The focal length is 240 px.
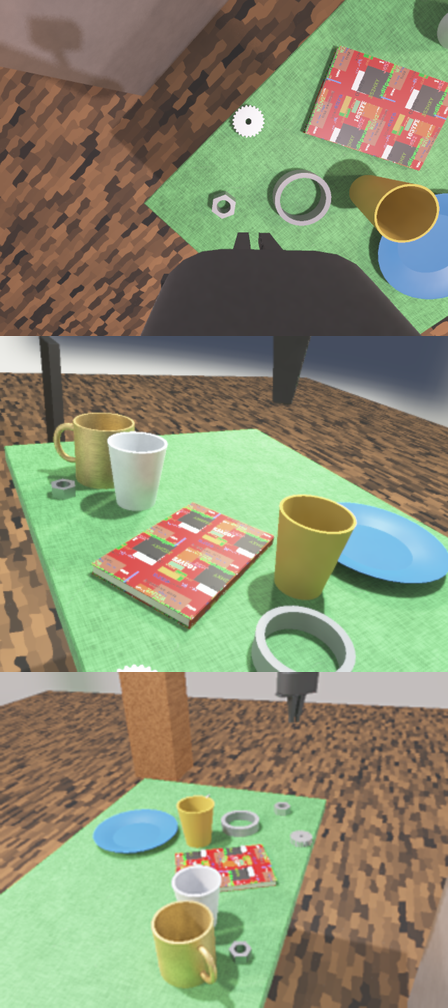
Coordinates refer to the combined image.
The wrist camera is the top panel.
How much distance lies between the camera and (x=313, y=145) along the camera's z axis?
40.9cm

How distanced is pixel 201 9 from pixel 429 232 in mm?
957

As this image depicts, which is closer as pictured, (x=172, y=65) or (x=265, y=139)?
(x=265, y=139)

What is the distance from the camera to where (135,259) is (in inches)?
52.13

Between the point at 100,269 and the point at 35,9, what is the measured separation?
1.30m

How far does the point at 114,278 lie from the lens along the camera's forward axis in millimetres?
1354

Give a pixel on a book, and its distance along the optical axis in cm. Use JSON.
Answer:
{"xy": [378, 108], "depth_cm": 38.0}

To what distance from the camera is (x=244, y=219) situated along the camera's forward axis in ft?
1.45

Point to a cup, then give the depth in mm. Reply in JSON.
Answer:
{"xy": [397, 209], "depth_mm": 383}

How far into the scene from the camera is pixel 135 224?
127.9cm

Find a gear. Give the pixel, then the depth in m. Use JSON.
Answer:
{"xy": [254, 121], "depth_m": 0.387}

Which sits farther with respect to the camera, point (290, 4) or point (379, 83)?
point (290, 4)

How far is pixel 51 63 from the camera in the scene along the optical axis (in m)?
0.52

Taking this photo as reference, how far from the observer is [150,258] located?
51.99 inches

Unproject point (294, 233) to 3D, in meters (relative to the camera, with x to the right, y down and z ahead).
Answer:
(0.130, 0.120, 0.444)

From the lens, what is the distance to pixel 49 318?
142.5 cm

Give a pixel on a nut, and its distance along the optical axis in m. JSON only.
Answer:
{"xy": [222, 210], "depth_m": 0.428}

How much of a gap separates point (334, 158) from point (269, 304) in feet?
1.29

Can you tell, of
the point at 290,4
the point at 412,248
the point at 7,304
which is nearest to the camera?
the point at 412,248

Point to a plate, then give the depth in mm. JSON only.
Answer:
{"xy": [419, 259], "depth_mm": 444}

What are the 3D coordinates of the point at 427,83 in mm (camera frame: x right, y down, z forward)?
(310, -128, 370)

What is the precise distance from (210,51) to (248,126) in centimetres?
83.7
